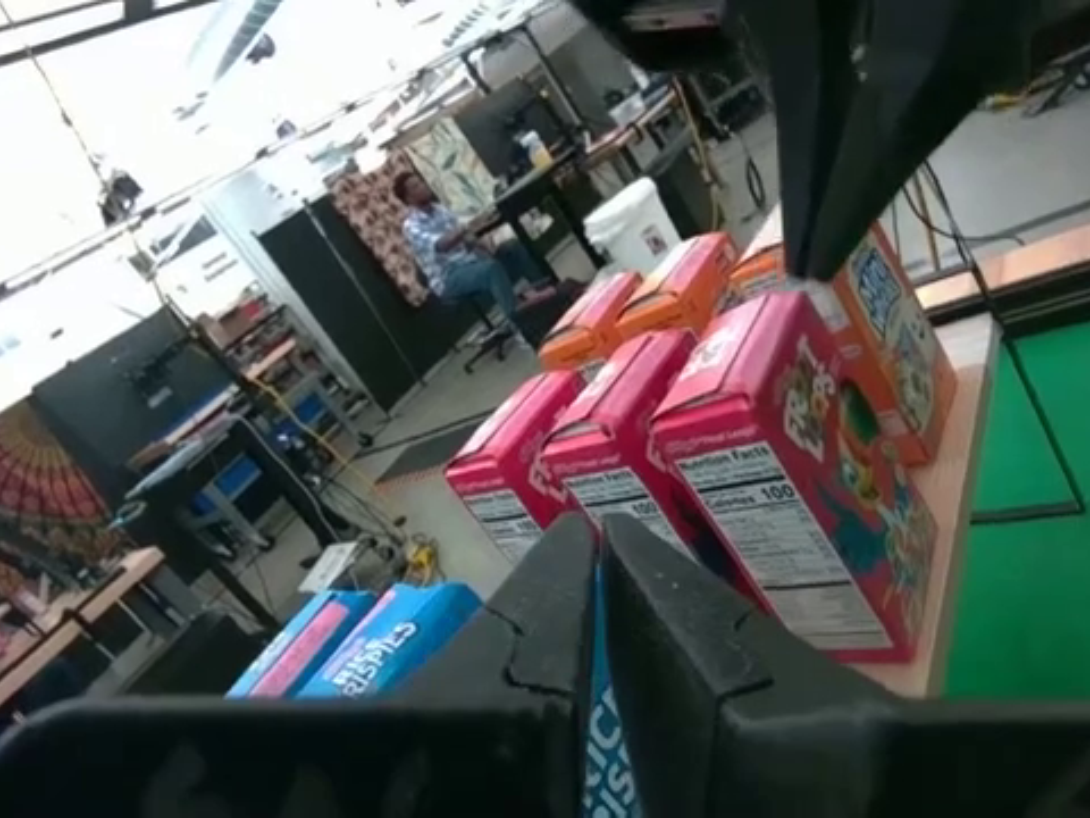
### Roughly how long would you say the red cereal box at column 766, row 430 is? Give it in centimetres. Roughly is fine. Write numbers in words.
Thirteen centimetres

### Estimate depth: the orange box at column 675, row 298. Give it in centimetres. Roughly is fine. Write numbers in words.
Thirty-five centimetres

